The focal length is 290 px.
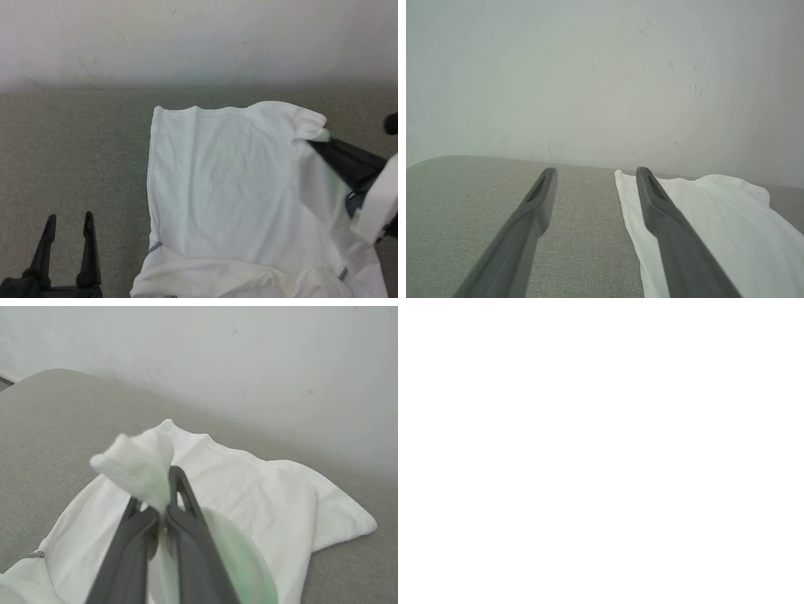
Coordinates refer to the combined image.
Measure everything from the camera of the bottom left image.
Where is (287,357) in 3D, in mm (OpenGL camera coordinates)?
(149, 165, -492)

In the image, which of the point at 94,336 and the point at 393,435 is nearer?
the point at 393,435

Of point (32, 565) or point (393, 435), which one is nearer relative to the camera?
point (32, 565)

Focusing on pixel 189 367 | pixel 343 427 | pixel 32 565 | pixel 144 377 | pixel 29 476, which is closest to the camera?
pixel 32 565

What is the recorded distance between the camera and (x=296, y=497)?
15.21 inches

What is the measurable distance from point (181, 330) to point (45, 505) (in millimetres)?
420

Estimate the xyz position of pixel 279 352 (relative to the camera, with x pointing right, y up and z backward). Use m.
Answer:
(0.135, 0.175, -0.494)

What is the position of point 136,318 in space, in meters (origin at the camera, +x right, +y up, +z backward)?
(-0.141, 0.310, -0.614)

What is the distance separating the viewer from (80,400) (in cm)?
59.0

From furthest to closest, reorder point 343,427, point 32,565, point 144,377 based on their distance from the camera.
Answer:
point 144,377, point 343,427, point 32,565

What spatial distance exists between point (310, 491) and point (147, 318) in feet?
1.56

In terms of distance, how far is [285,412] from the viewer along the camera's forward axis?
0.57m

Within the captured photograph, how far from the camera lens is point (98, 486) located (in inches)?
15.86

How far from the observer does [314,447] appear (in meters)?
0.59

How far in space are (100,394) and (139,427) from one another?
0.562 feet

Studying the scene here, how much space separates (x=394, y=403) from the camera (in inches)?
17.89

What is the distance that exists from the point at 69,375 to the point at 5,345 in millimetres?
765

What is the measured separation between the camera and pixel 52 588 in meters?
0.32

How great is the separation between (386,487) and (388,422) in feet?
0.39

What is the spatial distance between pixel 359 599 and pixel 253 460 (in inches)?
8.20

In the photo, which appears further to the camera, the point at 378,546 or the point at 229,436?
the point at 229,436

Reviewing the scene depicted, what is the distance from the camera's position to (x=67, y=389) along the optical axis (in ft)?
2.06

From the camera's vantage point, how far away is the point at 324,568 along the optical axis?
1.094ft
